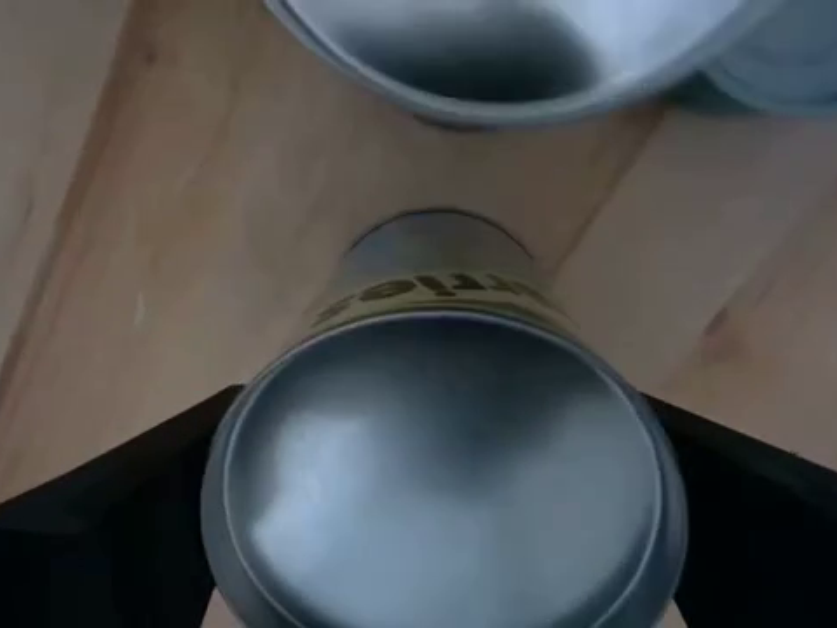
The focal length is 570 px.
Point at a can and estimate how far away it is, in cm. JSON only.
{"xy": [445, 489], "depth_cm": 7.7}
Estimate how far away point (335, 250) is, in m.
0.17
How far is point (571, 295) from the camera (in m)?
0.17
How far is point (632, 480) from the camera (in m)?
0.07
